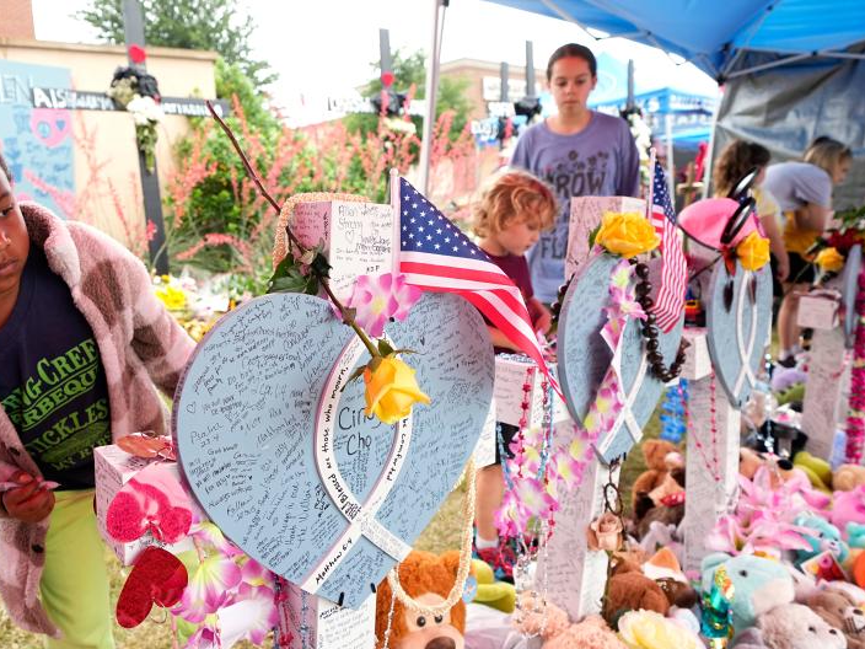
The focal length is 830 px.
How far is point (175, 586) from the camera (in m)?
0.723
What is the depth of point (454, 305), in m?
0.818
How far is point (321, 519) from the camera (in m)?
0.762
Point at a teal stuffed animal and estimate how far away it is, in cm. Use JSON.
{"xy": [750, 585], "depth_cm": 140.9}
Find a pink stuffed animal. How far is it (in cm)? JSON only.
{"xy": [864, 508], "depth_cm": 191.2}
